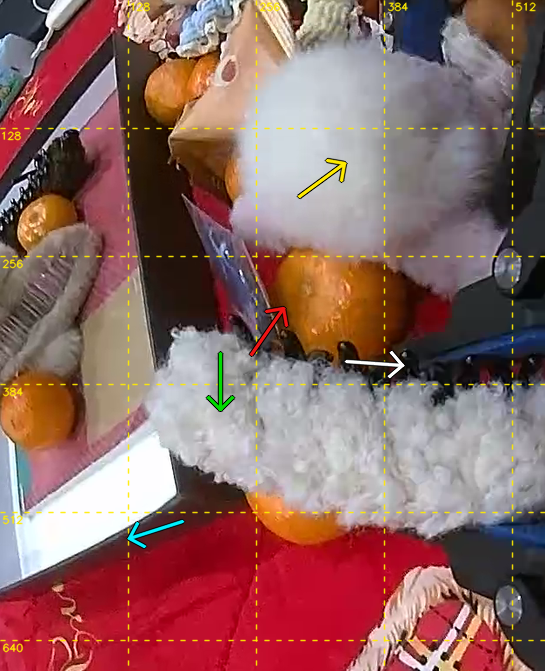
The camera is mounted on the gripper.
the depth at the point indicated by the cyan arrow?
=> 17.6 centimeters
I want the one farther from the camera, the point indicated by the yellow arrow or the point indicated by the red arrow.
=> the point indicated by the red arrow
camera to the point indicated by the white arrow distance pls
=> 10.5 centimeters
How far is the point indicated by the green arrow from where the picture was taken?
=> 9.9 centimeters
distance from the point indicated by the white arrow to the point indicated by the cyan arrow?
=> 12.4 centimeters
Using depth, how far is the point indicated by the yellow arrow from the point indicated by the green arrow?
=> 5.7 centimeters
